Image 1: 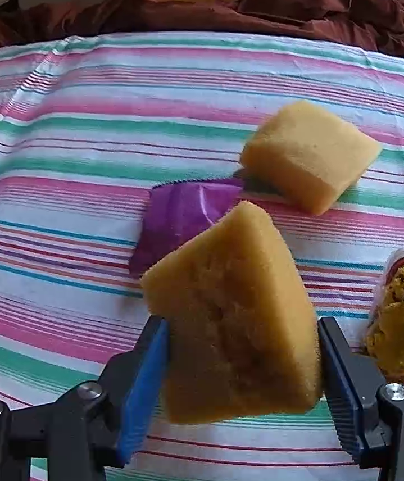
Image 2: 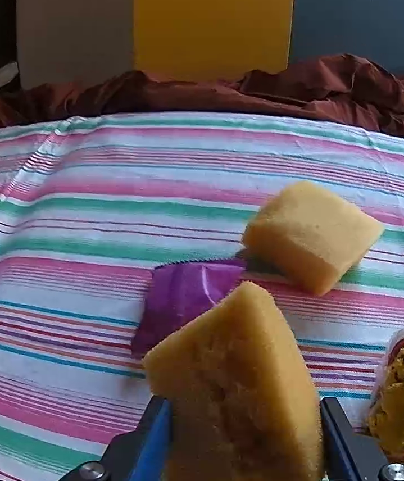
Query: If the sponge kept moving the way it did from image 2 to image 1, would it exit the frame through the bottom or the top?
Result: The top
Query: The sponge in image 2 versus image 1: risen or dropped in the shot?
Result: Dropped
